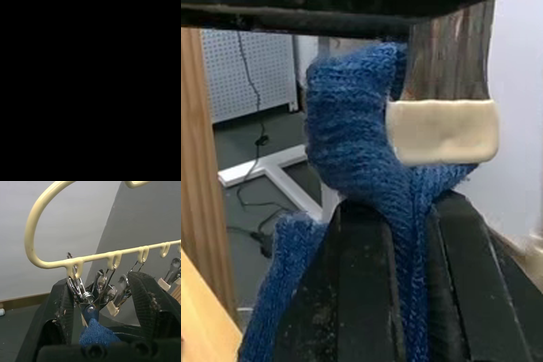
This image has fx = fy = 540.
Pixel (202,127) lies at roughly 443 mm from the camera.
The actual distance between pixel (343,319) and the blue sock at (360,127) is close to 34 mm.
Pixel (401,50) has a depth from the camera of 93 mm.
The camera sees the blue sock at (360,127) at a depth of 89 mm.
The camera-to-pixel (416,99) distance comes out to 94 mm.
